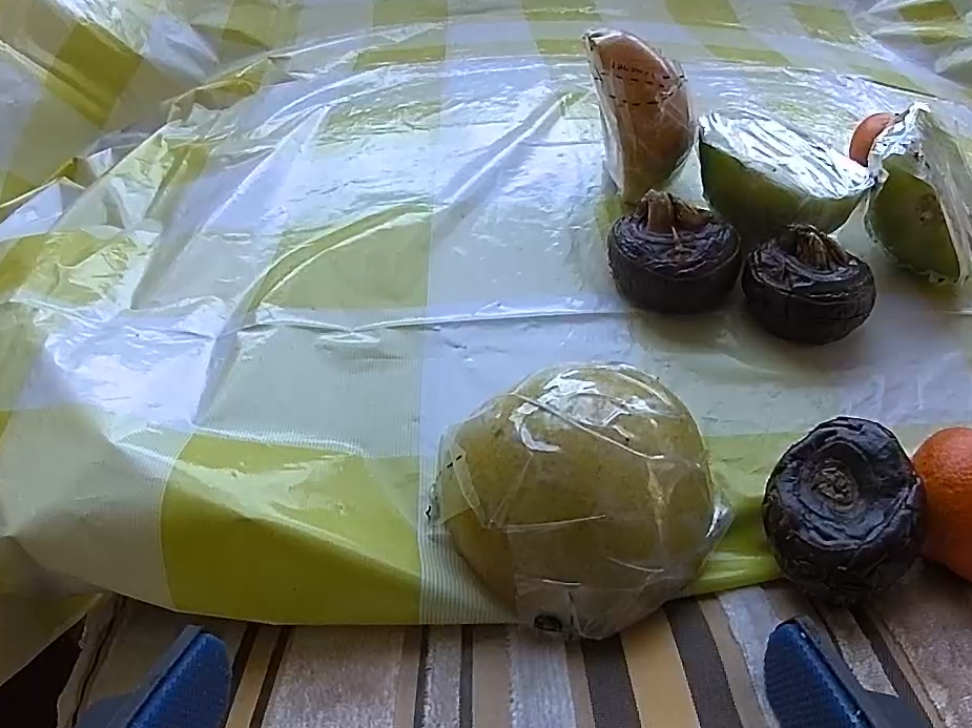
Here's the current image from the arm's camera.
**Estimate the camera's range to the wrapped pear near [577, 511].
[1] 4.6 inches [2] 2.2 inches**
[1] 4.6 inches

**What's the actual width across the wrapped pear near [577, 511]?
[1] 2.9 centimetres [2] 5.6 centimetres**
[2] 5.6 centimetres

